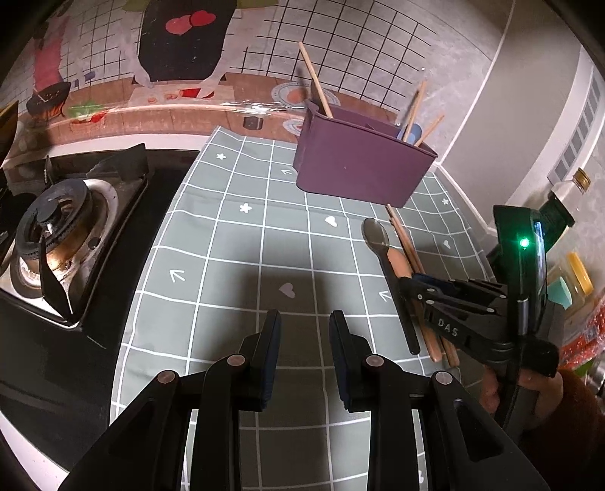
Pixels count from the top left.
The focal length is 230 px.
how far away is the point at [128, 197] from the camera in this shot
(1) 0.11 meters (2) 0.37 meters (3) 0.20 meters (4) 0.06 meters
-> (3) 0.20 meters
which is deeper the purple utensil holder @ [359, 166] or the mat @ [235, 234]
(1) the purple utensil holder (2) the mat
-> (1) the purple utensil holder
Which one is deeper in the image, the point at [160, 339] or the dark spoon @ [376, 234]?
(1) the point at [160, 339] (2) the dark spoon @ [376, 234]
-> (2) the dark spoon @ [376, 234]
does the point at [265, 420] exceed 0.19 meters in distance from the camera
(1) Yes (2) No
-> (2) No
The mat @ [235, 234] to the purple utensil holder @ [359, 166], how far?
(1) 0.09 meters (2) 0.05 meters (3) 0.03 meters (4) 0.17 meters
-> (4) 0.17 meters
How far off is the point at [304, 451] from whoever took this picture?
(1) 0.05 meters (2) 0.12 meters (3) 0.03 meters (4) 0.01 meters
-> (2) 0.12 meters
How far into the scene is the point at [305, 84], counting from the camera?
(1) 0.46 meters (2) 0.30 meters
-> (2) 0.30 meters
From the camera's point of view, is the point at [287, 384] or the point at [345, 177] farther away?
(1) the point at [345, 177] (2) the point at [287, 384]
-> (1) the point at [345, 177]
